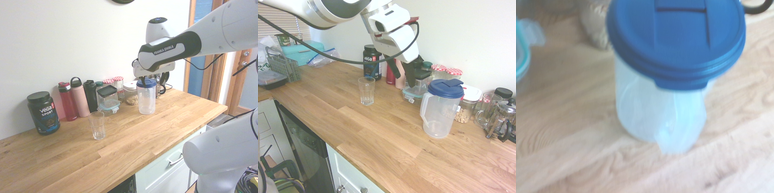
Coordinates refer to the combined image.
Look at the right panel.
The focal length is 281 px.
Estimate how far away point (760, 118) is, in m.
0.455
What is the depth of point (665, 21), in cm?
25.3
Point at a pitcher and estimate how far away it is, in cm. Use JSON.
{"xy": [666, 110], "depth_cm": 32.5}
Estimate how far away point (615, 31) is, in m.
0.253
